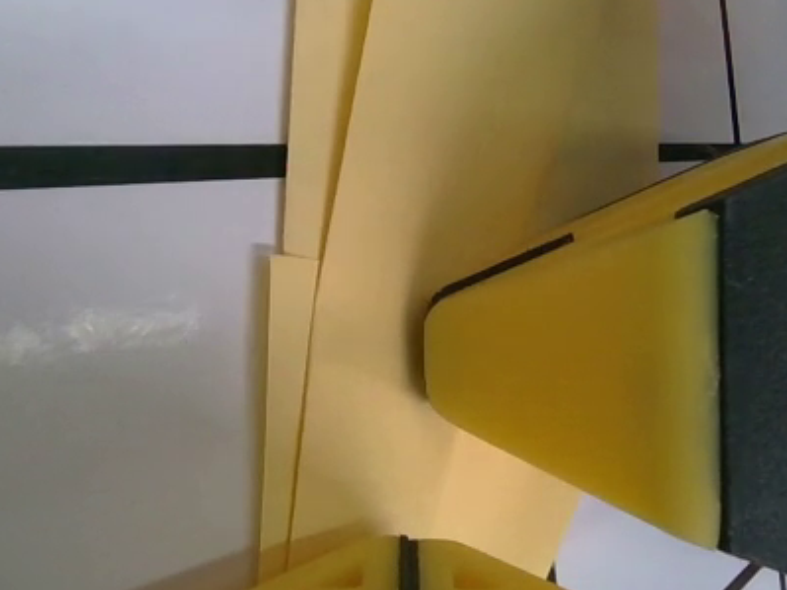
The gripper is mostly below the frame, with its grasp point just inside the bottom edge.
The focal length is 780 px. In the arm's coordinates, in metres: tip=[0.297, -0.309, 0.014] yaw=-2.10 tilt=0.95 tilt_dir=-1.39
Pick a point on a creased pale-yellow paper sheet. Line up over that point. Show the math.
Creased pale-yellow paper sheet: at (503, 97)
Spot straight below the gripper: (362, 567)
Offset right in the image ≈ 0.029 m
Offset up in the image ≈ 0.068 m
Image right, in the arm's axes = (cos(yaw), sin(yaw)) = (cos(-2.10), sin(-2.10)) = (-0.505, -0.863)
Image up, in the arm's axes = (-sin(yaw), cos(yaw)) = (0.863, -0.505)
Move = offset right × image right + offset up × image up = 0.029 × (-0.505, -0.863) + 0.068 × (0.863, -0.505) = (0.044, -0.059) m
Target = tip + move = (0.297, -0.309) + (0.044, -0.059) = (0.341, -0.368) m
Length of the move = √(0.044² + (-0.059)²) = 0.074 m
Already lined up (within 0.02 m)? 0.074 ≥ 0.02, so no
